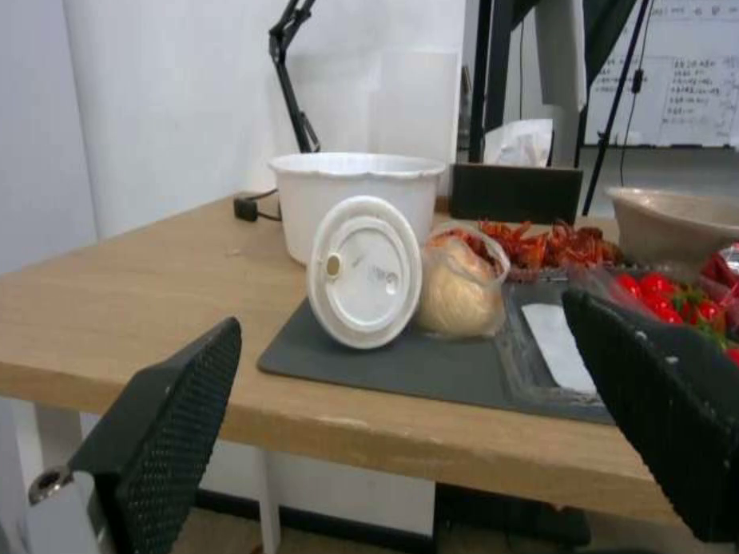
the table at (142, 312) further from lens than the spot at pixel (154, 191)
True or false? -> false
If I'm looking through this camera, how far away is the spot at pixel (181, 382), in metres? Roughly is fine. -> About 0.08m from the camera.
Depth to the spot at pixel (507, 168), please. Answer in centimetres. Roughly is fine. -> 69cm.
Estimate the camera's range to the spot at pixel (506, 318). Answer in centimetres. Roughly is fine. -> Roughly 35cm from the viewpoint.
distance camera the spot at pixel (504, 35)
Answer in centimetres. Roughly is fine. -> 87cm or so.
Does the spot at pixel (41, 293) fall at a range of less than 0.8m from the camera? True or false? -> true
